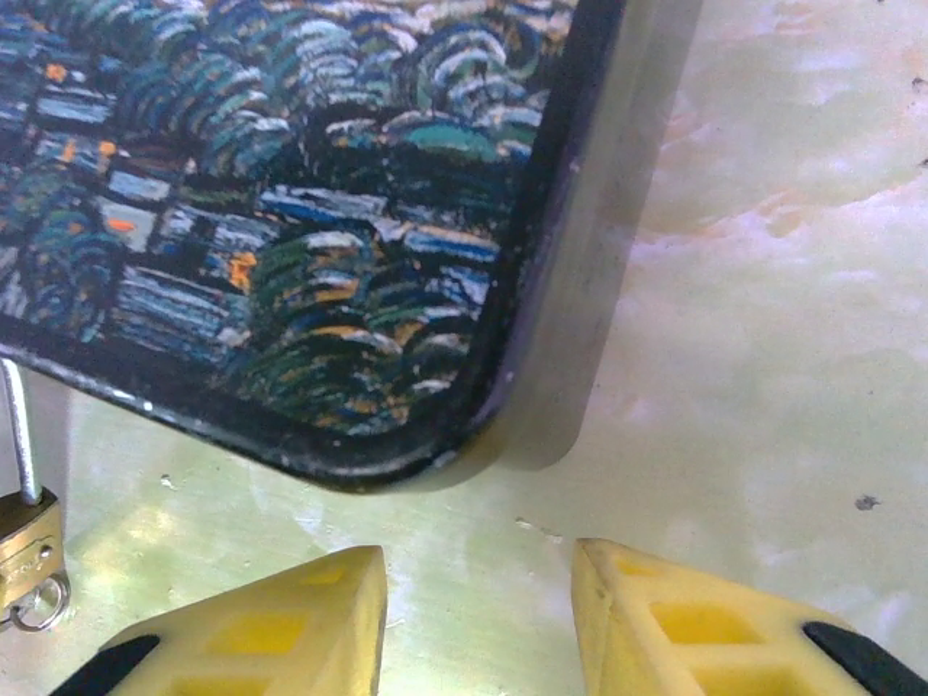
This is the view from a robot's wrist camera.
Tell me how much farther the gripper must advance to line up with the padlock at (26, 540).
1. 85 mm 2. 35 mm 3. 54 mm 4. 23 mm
2
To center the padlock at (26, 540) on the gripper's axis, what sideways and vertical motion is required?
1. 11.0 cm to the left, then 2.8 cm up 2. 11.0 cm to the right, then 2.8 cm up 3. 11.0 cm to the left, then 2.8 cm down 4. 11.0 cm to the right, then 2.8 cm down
3
